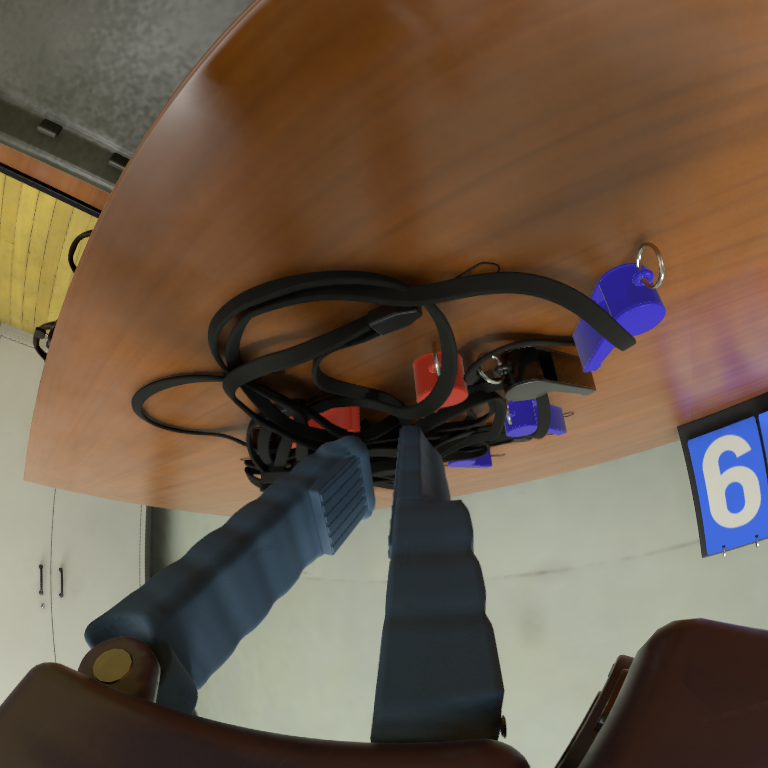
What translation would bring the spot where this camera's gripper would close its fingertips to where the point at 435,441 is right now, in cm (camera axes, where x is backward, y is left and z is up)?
(-5.3, -2.3, 0.1)

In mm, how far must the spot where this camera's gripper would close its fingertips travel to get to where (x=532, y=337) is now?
86

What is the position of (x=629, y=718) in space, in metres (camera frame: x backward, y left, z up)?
(-0.029, -0.030, -0.041)

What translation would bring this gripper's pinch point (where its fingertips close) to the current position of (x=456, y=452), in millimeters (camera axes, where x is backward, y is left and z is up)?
(-77, -41, -10)

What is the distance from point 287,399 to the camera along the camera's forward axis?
173mm

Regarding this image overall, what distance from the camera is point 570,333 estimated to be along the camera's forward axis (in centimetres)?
14.8

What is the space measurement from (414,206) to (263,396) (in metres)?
0.112

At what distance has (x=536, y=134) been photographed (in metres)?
0.067

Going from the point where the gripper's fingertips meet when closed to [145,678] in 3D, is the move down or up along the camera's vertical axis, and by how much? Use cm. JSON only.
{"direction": "down", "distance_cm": 2.6}

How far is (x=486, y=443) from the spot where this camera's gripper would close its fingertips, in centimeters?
8.8

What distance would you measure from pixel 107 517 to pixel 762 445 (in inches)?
79.24

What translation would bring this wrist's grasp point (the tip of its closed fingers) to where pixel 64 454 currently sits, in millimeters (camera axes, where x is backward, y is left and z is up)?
(-89, 310, -29)

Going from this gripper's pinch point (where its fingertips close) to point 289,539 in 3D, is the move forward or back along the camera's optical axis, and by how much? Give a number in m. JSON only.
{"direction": "back", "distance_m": 0.063}

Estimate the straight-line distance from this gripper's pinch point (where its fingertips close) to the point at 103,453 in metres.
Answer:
0.266

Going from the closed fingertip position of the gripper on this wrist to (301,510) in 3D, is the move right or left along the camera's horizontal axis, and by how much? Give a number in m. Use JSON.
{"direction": "left", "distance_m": 0.039}

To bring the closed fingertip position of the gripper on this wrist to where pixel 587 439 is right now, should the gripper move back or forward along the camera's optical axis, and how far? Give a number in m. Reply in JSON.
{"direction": "forward", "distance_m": 0.139}

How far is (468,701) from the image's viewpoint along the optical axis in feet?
0.159

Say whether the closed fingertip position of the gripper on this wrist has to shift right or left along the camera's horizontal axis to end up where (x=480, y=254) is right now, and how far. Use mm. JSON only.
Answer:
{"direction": "right", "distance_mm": 18}

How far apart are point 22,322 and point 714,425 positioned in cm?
213.7

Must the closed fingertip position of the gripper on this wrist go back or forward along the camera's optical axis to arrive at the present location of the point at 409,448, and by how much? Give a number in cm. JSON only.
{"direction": "back", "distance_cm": 3.2}
